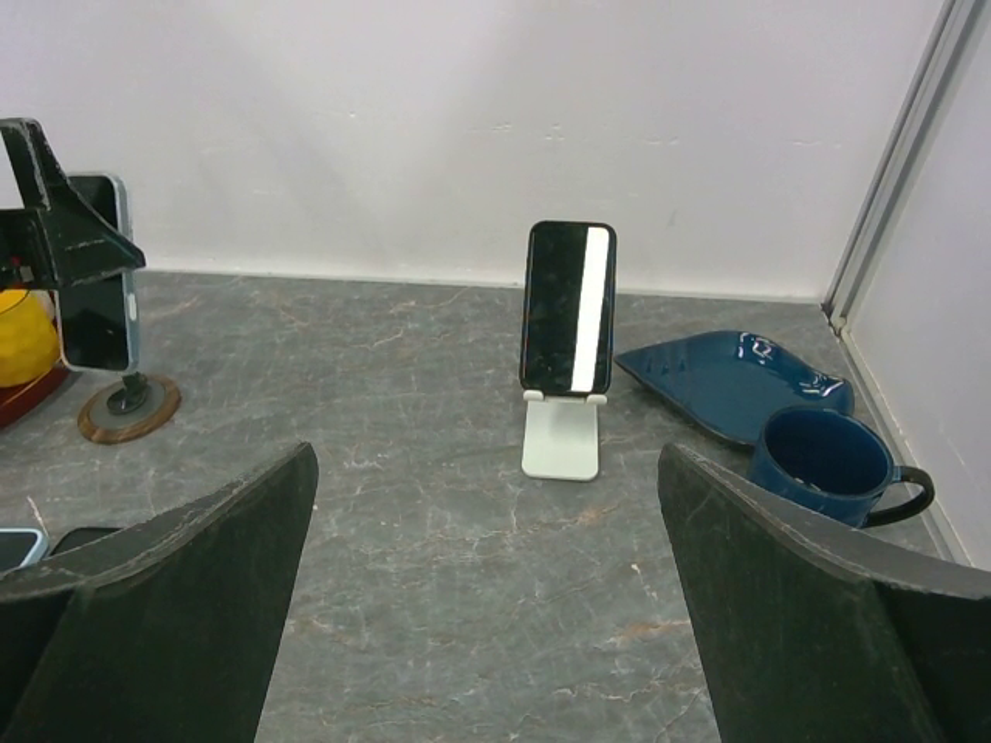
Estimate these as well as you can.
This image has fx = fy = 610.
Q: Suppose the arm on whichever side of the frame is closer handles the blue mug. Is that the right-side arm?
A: Yes.
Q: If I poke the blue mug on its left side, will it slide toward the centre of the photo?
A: No.
